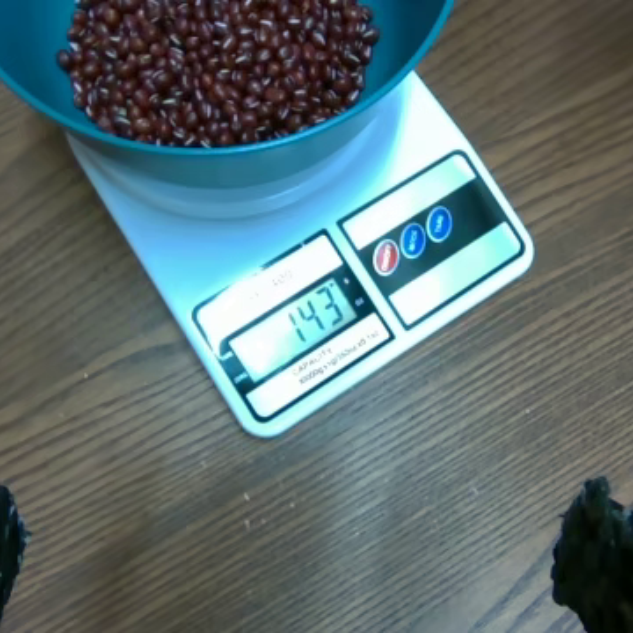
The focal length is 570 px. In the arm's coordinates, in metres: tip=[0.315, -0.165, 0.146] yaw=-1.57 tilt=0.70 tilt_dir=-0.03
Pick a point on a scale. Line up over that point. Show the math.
Scale: at (159, 247)
Going straight down, the gripper lands at: (287, 485)
Error right in the image ≈ -0.057 m
Error up in the image ≈ 0.097 m
Image right, in the arm's axes = (cos(yaw), sin(yaw)) = (cos(-1.57), sin(-1.57)) = (0.001, -1.000)
Image up, in the arm's axes = (-sin(yaw), cos(yaw)) = (1.000, 0.001)
Move = error right × image right + error up × image up = -0.057 × (0.001, -1.000) + 0.097 × (1.000, 0.001) = (0.097, 0.057) m
Goal = tip + move = (0.315, -0.165) + (0.097, 0.057) = (0.412, -0.108) m
Distance to move = √(0.097² + 0.057²) = 0.113 m
Lined up to begin with (within 0.02 m)? 0.113 ≥ 0.02, so no
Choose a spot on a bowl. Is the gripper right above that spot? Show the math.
Bowl: at (247, 162)
Going straight down, the gripper lands at: (287, 485)
Error right in the image ≈ -0.015 m
Error up in the image ≈ 0.098 m
Image right, in the arm's axes = (cos(yaw), sin(yaw)) = (cos(-1.57), sin(-1.57)) = (0.001, -1.000)
Image up, in the arm's axes = (-sin(yaw), cos(yaw)) = (1.000, 0.001)
Move = error right × image right + error up × image up = -0.015 × (0.001, -1.000) + 0.098 × (1.000, 0.001) = (0.098, 0.015) m
Goal = tip + move = (0.315, -0.165) + (0.098, 0.015) = (0.413, -0.150) m
Distance to move = √(0.098² + 0.015²) = 0.099 m
Lined up (within 0.02 m)? 0.099 ≥ 0.02, so no
